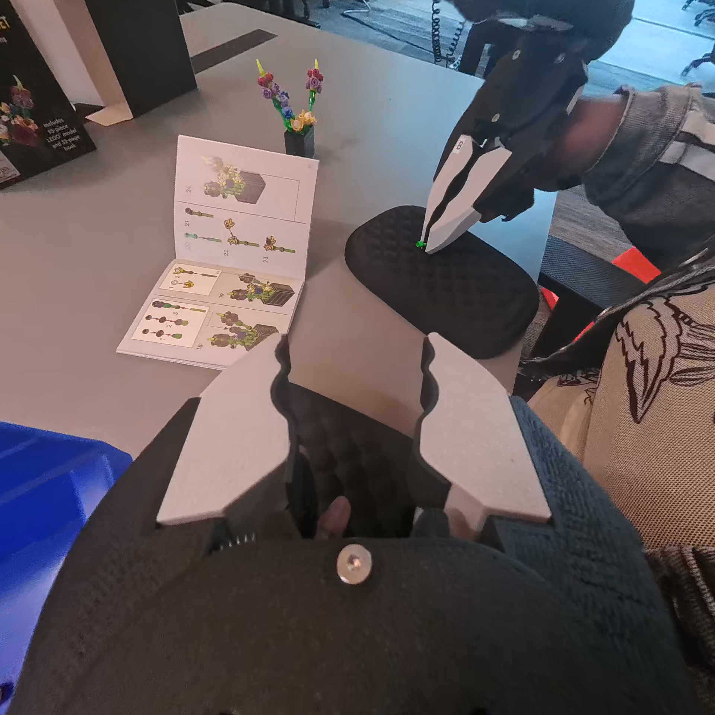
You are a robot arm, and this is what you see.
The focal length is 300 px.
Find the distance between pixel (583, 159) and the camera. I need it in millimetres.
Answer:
228 millimetres
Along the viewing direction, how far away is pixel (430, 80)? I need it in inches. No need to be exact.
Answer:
21 inches
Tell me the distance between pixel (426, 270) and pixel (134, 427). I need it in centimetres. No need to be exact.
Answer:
26 centimetres
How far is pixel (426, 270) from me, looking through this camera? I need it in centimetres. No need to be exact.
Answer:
27 centimetres
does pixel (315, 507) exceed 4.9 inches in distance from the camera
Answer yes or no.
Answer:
yes
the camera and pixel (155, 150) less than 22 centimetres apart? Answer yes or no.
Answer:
no
